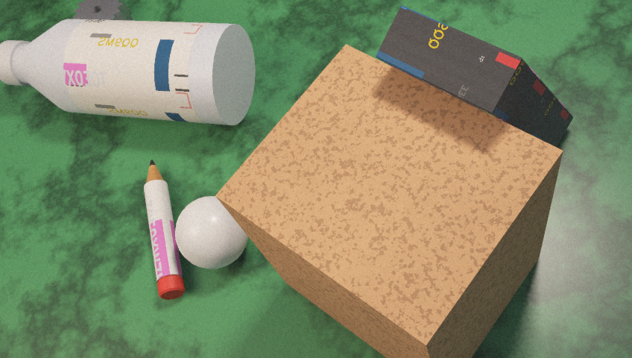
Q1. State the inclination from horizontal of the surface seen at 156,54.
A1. 17 degrees

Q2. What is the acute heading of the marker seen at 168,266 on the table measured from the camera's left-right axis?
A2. 75 degrees

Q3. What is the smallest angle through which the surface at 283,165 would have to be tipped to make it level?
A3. 0 degrees

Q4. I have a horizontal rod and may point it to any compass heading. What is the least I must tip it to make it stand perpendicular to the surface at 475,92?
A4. 63 degrees

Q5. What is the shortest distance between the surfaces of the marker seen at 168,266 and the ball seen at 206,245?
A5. 8 mm

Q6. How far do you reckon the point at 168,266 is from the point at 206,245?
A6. 37 mm

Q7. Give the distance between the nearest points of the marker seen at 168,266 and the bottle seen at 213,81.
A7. 25 mm

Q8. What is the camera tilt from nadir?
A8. 31 degrees

